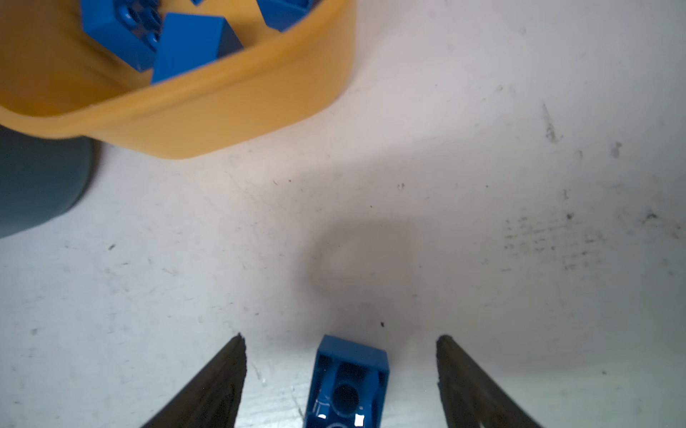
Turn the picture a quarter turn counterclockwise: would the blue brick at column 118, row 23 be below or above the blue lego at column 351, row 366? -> below
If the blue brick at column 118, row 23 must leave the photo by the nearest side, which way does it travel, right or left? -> left
